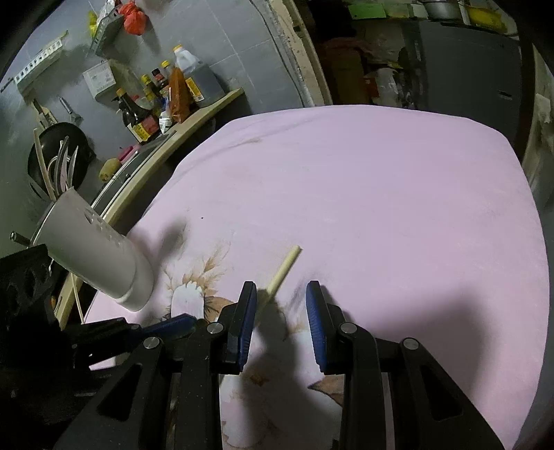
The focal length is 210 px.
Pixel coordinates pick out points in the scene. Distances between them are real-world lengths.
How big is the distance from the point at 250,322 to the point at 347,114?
24.4 centimetres

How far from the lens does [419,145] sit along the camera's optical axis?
153 millimetres

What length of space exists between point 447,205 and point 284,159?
15.4 cm

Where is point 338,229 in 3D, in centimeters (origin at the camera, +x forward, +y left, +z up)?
(13.9, -4.0, 0.3)

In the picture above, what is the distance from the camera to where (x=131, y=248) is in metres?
0.192

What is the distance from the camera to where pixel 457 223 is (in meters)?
0.105

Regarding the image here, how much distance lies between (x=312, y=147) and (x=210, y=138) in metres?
0.227

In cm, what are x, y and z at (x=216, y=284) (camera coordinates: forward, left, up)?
(14.7, 4.5, -3.7)

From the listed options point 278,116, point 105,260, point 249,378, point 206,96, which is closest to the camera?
point 249,378

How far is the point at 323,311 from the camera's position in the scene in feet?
0.294

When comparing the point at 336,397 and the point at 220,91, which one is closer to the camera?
the point at 336,397

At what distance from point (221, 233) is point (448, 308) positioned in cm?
17.5

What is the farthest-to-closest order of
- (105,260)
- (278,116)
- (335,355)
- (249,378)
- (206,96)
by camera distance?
(206,96)
(278,116)
(105,260)
(249,378)
(335,355)

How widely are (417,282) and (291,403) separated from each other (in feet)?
0.317

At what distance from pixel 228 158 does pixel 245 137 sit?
0.167 feet

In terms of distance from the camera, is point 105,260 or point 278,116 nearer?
point 105,260

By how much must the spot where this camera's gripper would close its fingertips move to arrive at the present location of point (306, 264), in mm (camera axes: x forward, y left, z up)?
(4, -17, 17)

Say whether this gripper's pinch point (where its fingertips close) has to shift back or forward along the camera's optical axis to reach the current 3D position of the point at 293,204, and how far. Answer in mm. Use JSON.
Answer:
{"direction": "forward", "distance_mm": 37}

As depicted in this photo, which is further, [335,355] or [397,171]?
[397,171]

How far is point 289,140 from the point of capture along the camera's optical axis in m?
0.220

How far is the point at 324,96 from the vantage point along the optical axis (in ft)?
1.716

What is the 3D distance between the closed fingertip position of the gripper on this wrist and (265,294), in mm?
10

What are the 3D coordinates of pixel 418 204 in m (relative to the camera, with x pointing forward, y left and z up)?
(0.125, -0.097, 0.020)

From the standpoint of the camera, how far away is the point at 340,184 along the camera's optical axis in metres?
0.160

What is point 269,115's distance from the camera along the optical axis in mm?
296

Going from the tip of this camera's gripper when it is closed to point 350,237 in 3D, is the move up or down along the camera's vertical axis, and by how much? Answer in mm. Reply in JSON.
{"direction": "up", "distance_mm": 34}

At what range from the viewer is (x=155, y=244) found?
21.4cm
